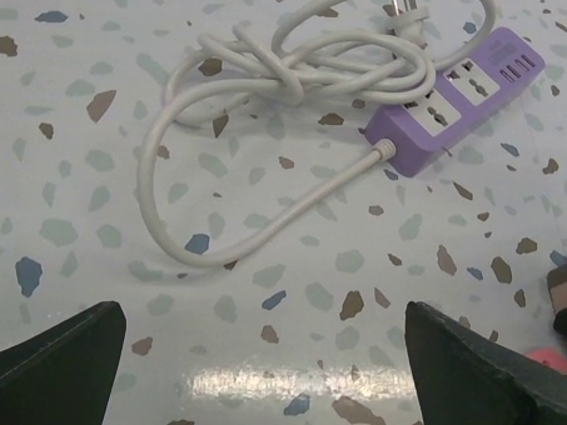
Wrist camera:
Would the spot at column 263, row 399 be more than 7 inches from the camera in this shot? True or false? Answer: True
What's the length of the vector from the spot at column 263, row 399 to the spot at column 278, row 251? Answer: 3.3 inches
What's the camera's distance to the spot at column 194, row 159? Answer: 12.0 inches
I wonder if the spot at column 523, row 105 is further away from the camera than the spot at column 115, row 111. True or false? Answer: True
Depth of the spot at column 453, row 136 from the viewer? Answer: 12.6 inches
Which is at a greater distance from the camera, the spot at column 278, row 251 or the spot at column 526, row 143? Answer: The spot at column 526, row 143
So how far is the spot at column 523, row 105 from the spot at column 453, row 136? Answer: 4.7 inches
